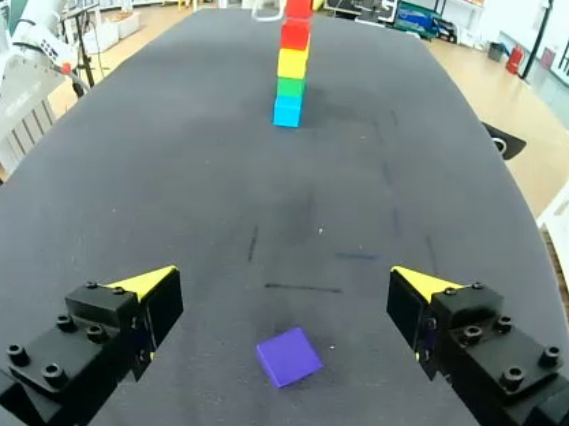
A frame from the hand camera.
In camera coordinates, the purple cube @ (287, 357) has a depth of 15.7 cm.
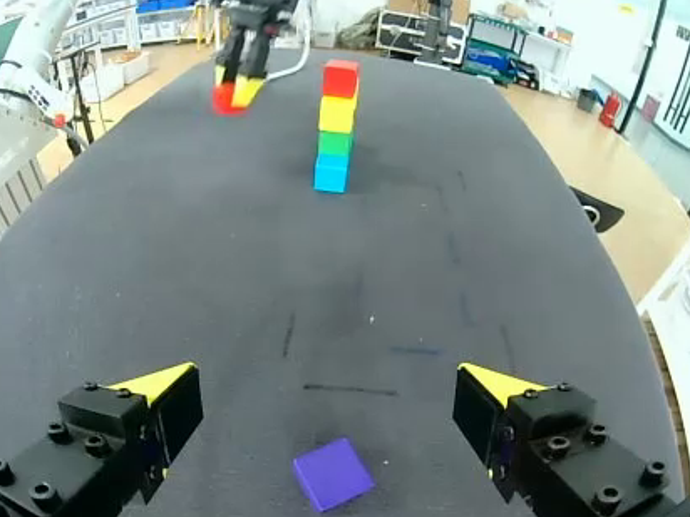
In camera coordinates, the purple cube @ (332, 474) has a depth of 14.6 cm.
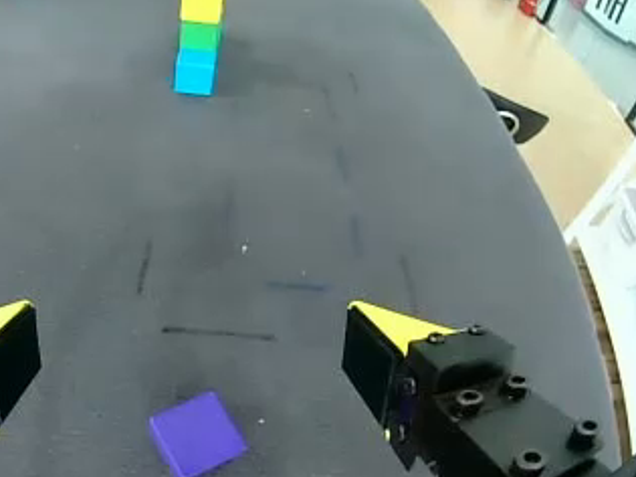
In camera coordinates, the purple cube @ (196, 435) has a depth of 15.4 cm.
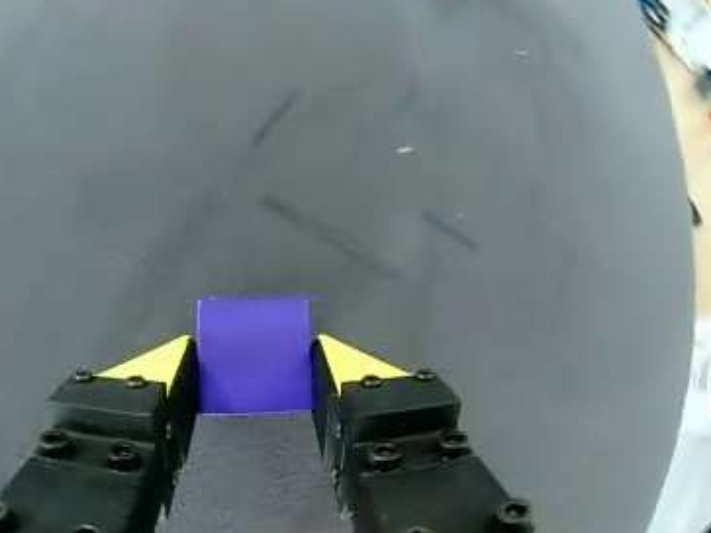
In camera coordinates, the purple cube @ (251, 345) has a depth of 10.6 cm.
